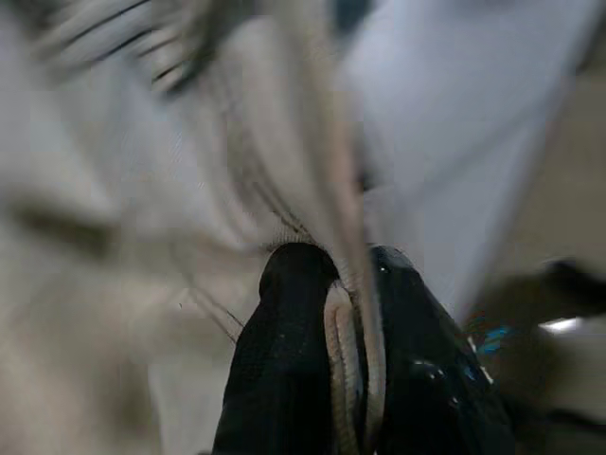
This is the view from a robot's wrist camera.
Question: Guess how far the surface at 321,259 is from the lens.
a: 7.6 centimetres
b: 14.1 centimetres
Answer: a

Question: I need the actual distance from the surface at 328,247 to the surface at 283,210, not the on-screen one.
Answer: 1.4 centimetres

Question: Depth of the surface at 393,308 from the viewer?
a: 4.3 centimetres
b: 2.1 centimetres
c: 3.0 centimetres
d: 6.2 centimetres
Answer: d

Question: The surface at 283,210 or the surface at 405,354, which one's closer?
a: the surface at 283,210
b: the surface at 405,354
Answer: b

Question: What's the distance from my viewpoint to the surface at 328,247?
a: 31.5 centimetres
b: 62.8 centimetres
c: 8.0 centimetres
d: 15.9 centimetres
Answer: c

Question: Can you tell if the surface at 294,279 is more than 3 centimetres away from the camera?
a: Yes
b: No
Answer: a

